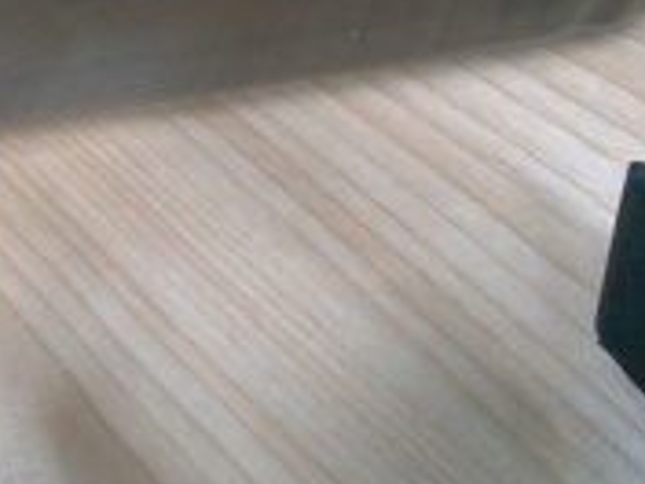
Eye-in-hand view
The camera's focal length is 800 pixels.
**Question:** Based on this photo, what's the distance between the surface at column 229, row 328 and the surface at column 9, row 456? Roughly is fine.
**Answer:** About 4 centimeters, straight-line.

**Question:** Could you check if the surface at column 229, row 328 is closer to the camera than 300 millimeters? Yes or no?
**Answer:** yes

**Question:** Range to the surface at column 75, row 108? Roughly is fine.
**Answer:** The camera is 13 centimeters from the surface at column 75, row 108.

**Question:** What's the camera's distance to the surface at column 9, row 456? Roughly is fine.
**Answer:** It's 11 centimeters away.

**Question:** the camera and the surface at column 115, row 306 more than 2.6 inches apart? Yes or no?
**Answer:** yes

